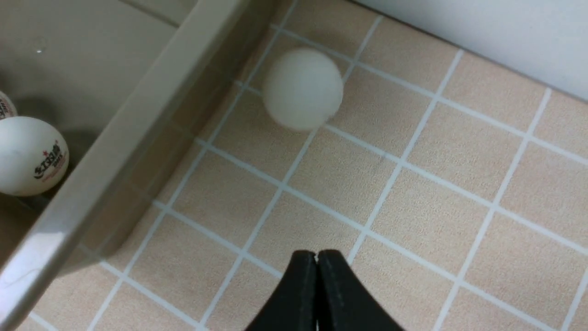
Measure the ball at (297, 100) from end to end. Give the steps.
Physical span ≈ 4.4 cm
Opposite edges: (285, 126), (321, 53)
Apparent span = √((321 - 285)² + (126 - 53)²) = 81 px
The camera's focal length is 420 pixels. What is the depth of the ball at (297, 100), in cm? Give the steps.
Distance = focal length × physical span / apparent span = 420 × 4.4 / 81 = 22.8 cm
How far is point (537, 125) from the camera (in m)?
0.20
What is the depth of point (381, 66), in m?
0.22
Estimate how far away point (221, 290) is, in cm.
19.9
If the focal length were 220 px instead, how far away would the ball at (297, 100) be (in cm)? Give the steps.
Distance = focal length × physical span / apparent span = 220 × 4.4 / 81 = 12.0 cm
